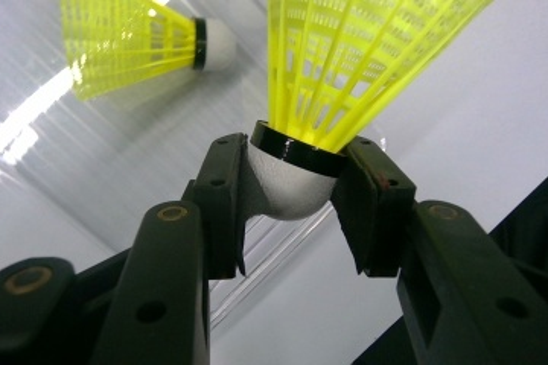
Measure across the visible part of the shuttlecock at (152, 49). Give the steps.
Actual size ~ 7.8 cm
Opposite edges: (66, 49), (235, 49)
Apparent size = 235 - 66 = 169 px
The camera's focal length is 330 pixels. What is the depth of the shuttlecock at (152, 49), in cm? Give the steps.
Depth = focal length * actual size / apparent size = 330 * 7.8 / 169 = 15.2 cm
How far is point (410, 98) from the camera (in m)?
0.218
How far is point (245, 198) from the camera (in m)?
0.096
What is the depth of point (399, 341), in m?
0.243
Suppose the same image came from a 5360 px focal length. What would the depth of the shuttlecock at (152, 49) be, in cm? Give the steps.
Depth = focal length * actual size / apparent size = 5360 * 7.8 / 169 = 247.4 cm
